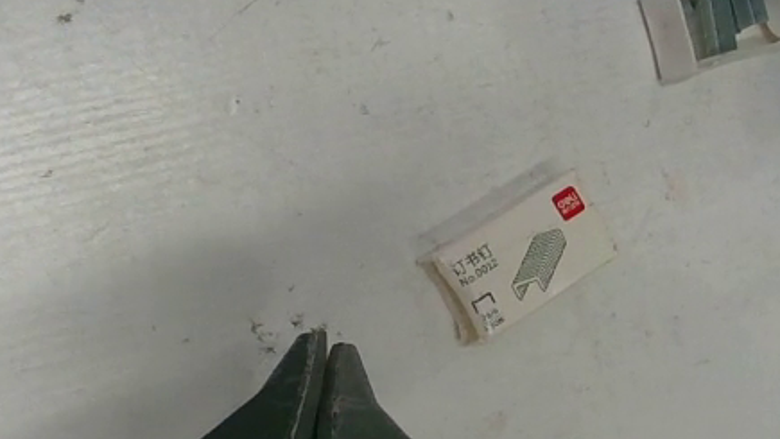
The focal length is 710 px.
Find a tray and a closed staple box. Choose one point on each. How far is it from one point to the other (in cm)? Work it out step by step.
Tray: at (727, 8), depth ≈ 23.8 cm
Closed staple box: at (517, 260), depth ≈ 20.4 cm
Difference in the image plane ≈ 11.8 cm
Depth difference = 23.8 - 20.4 = 3.4 cm
Distance = √(difference in the image plane² + depth difference²) = √(11.8² + 3.4²) = 12.3 cm
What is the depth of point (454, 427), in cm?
22.2
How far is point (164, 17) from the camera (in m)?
0.19
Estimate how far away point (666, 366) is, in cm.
24.4
